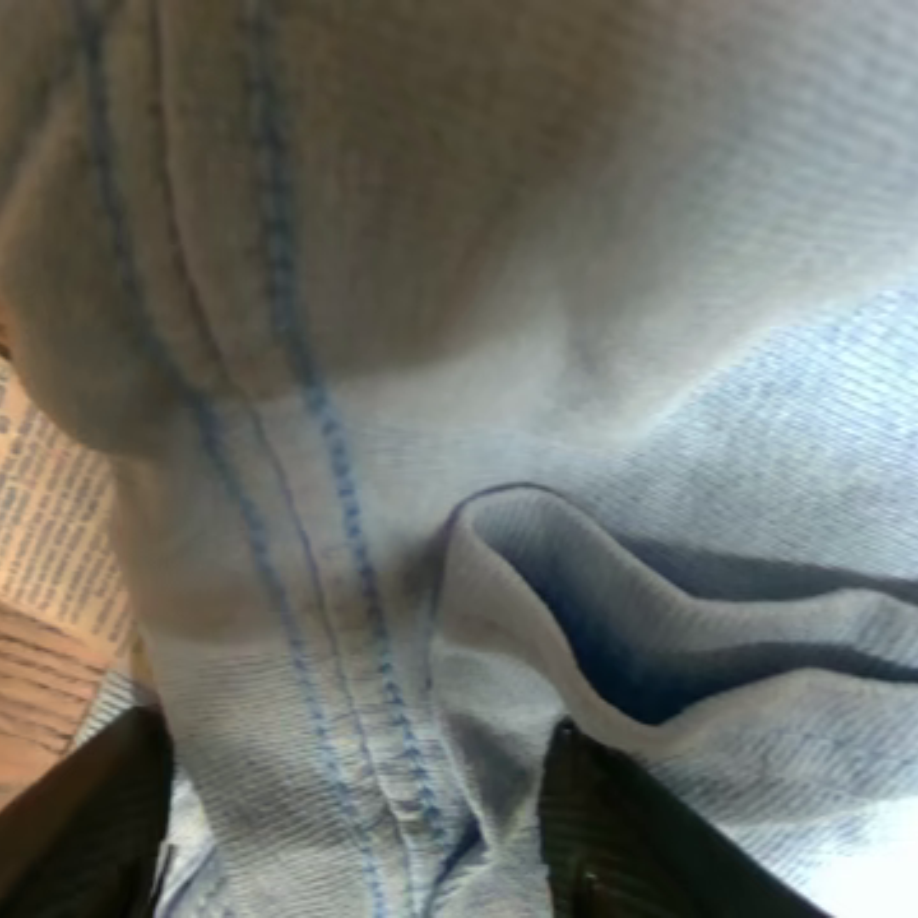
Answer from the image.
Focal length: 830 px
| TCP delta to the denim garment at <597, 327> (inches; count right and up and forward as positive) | (+1, +2, -1) |
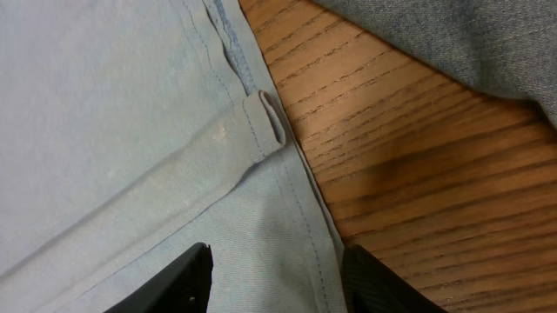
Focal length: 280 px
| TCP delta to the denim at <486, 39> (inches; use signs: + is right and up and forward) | (+3, +3, +1) |
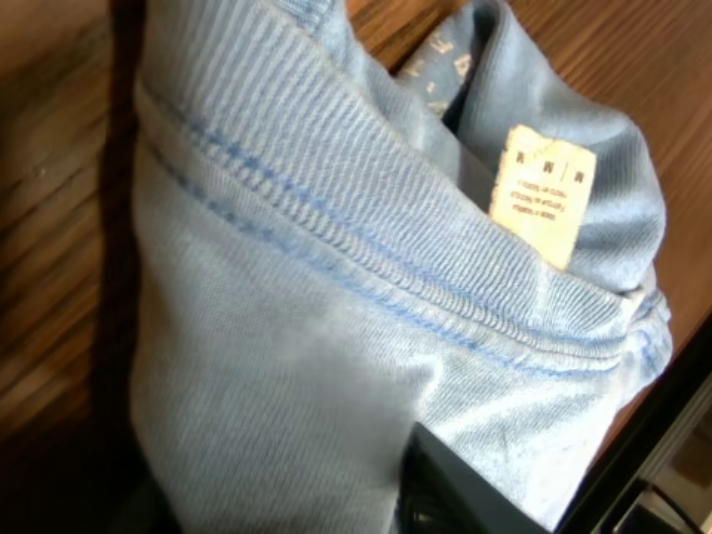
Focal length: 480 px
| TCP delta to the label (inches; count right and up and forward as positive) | (+2, +2, +1) |
